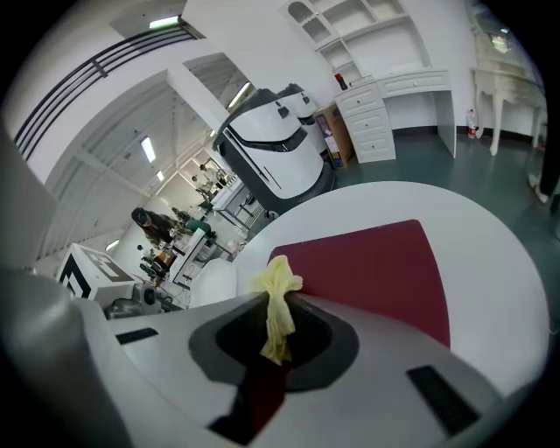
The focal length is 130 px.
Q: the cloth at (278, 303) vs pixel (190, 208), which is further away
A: Pixel (190, 208)
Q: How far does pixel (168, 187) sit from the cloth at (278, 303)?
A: About 231.9 inches
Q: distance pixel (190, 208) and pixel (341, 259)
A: About 232.7 inches
